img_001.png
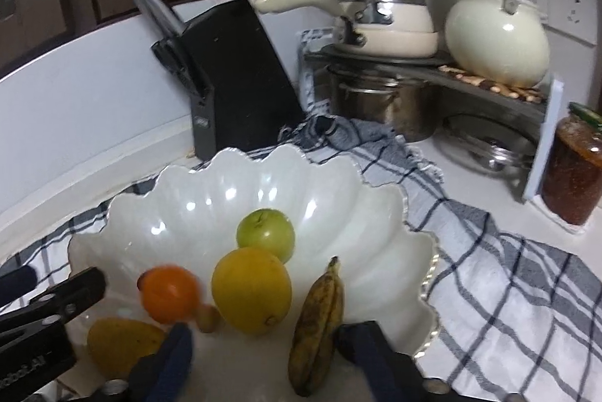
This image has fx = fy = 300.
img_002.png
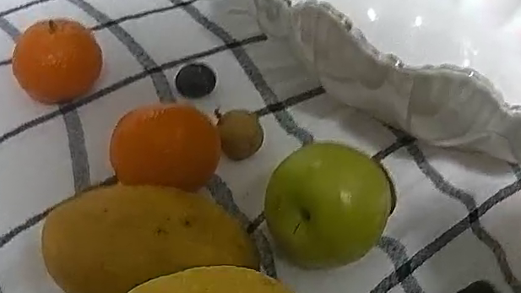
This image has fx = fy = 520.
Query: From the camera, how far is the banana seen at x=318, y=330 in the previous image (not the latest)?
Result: around 0.181 m
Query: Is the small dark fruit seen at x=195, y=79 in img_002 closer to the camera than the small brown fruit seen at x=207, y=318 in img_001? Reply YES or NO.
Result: NO
